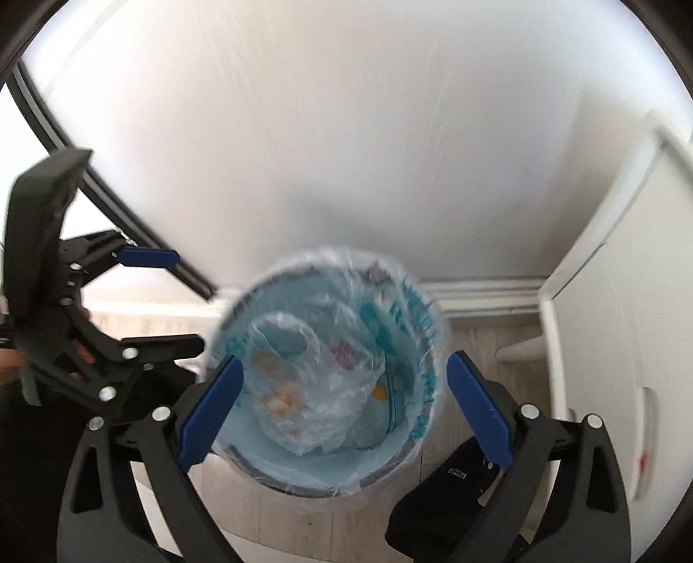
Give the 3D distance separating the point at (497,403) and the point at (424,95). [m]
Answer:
Best guess: 0.247 metres.
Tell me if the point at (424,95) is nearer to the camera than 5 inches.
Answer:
No.
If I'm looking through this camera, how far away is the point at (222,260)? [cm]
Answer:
It's about 45.5 centimetres away.
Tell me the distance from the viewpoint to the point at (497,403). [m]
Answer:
It's about 0.071 metres away.
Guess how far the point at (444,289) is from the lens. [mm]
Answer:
Depth: 469 millimetres.
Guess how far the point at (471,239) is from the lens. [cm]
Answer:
Roughly 35.5 centimetres from the viewpoint.
